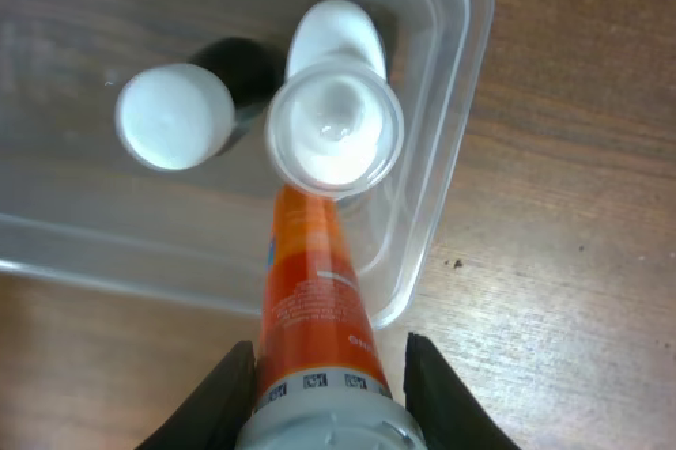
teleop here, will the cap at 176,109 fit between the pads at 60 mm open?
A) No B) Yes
B
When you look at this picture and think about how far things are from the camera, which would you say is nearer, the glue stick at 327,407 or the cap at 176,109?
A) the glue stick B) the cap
A
